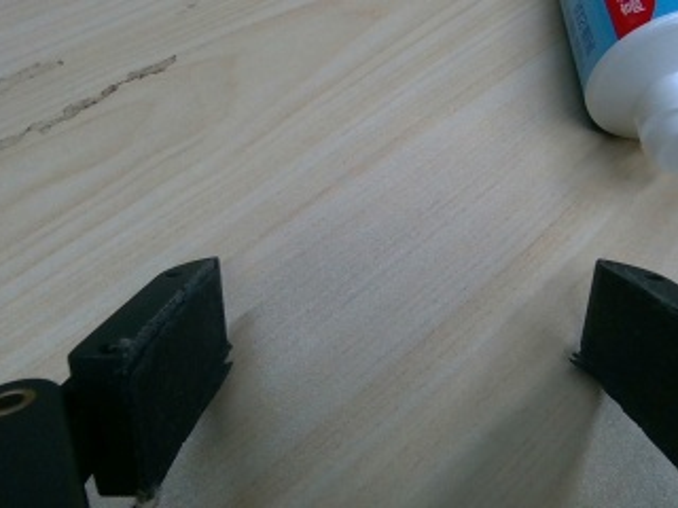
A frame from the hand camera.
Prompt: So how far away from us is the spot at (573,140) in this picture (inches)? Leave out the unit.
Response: 5.1

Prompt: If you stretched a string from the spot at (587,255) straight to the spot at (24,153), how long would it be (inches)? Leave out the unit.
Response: 6.1

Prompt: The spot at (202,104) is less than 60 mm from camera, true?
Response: nope

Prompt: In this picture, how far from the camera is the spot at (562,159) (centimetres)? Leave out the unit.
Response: 12.6

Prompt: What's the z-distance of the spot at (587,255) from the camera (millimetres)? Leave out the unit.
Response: 112

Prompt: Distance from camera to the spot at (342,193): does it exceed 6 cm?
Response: yep

